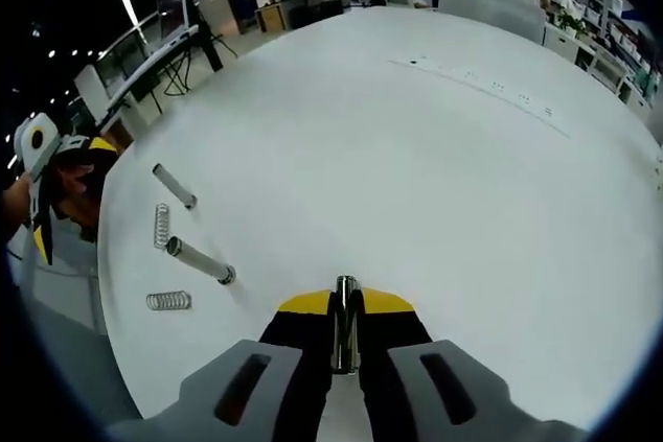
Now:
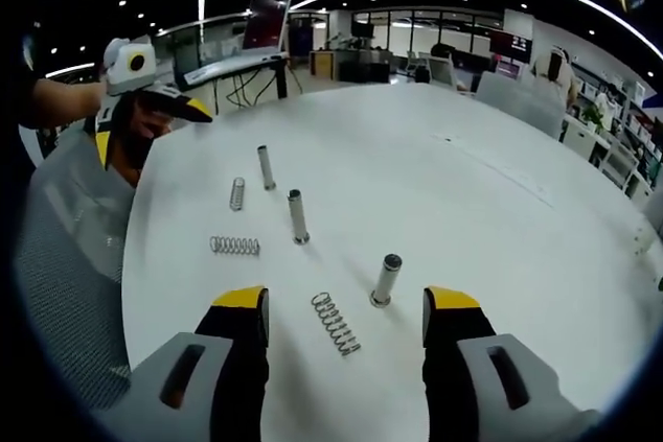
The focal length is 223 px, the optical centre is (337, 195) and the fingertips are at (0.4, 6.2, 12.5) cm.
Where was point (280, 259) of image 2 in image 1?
[210, 306]
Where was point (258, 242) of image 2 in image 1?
[187, 293]
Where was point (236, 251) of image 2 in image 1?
[172, 306]
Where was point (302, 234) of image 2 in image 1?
[224, 272]
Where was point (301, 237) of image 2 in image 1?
[224, 277]
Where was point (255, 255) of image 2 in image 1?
[188, 308]
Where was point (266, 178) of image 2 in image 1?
[180, 197]
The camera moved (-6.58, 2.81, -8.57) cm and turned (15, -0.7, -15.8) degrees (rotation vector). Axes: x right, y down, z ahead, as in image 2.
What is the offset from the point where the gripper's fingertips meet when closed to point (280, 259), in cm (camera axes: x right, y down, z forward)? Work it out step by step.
Same point in image 1: (210, 306)
Lens distortion: too large to triangulate
Depth by eye ≈ 19.7 cm
Right of the camera ≈ -5.3 cm
Down from the camera ≈ 6.0 cm
From the fingertips = (right, down, depth) − fingertips = (-5.3, 6.0, 19.7) − (0.4, 6.2, 12.5) = (-5.7, -0.2, 7.2) cm
Would the fingertips close on that exact spot? no
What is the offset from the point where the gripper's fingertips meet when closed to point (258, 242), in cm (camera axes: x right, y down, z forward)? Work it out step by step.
Same point in image 1: (187, 293)
Lens distortion: too large to triangulate
Depth by eye ≈ 21.2 cm
Right of the camera ≈ -8.0 cm
Down from the camera ≈ 4.8 cm
From the fingertips = (right, down, depth) − fingertips = (-8.0, 4.8, 21.2) − (0.4, 6.2, 12.5) = (-8.4, -1.4, 8.7) cm
Would the fingertips close on that exact spot? no
